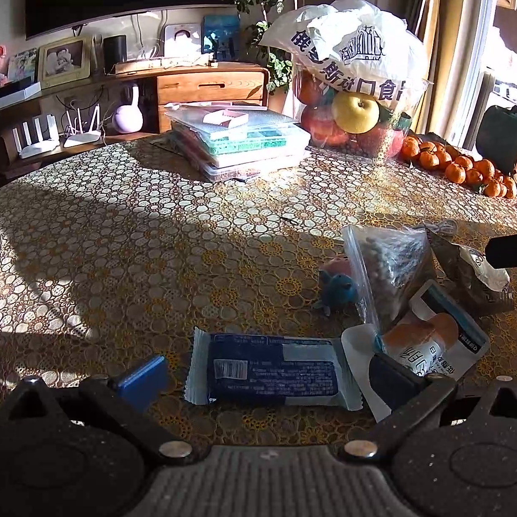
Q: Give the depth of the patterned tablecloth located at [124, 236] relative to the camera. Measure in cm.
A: The depth is 26.9 centimeters.
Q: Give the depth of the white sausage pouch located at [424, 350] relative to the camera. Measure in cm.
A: The depth is 18.2 centimeters.
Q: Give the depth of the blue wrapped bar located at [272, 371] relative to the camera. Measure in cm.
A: The depth is 17.0 centimeters.
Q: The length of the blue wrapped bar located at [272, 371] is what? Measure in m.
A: I'd put the blue wrapped bar located at [272, 371] at 0.096 meters.
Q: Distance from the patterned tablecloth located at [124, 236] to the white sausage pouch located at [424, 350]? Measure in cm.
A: My estimate is 26.3 centimeters.
